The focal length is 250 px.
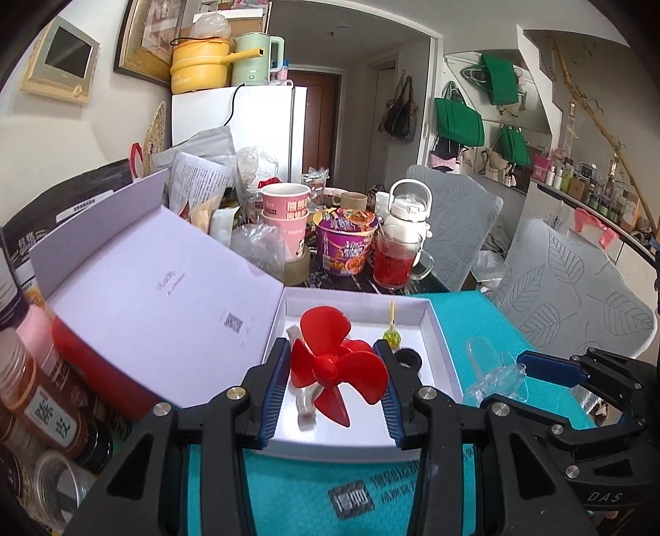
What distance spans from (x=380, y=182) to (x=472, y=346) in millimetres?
2536

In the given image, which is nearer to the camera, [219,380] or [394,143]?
[219,380]

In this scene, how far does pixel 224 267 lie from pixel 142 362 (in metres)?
0.17

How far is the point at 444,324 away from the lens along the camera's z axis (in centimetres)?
39.5

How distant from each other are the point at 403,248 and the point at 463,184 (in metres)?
0.52

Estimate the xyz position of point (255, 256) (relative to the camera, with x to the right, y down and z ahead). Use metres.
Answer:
(-0.104, -0.032, 0.350)

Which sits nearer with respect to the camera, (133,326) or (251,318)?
(133,326)

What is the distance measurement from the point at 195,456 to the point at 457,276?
0.76m

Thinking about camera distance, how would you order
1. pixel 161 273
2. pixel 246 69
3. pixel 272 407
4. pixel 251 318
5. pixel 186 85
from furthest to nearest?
pixel 246 69 > pixel 186 85 > pixel 251 318 > pixel 161 273 > pixel 272 407

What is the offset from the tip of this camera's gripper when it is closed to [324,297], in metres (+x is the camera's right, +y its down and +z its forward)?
(-0.007, -0.008, 0.235)

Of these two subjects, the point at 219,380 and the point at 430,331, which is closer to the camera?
the point at 219,380

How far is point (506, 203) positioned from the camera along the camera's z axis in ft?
5.48

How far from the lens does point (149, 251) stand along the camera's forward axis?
233 mm

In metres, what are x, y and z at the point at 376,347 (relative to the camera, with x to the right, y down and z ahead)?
(0.022, 0.031, 0.111)

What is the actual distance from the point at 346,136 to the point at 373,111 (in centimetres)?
75.0

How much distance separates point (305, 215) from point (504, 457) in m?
0.43

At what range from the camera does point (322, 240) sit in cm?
49.0

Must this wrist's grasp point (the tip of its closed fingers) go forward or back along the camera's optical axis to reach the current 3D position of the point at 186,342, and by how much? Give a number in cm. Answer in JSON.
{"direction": "forward", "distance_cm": 7.3}

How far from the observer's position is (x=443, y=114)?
1.37m

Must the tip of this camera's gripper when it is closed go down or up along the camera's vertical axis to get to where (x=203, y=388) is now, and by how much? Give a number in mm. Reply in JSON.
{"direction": "down", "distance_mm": 61}

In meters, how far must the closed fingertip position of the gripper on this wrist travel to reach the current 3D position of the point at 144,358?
0.16

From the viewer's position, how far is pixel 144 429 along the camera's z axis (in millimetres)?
52

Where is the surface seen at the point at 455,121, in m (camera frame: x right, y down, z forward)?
(0.899, -1.117, 1.373)

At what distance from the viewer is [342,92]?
9.696 ft

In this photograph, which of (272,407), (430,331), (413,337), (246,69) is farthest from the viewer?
(246,69)

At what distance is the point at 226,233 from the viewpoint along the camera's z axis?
0.35m

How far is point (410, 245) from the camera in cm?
43.7
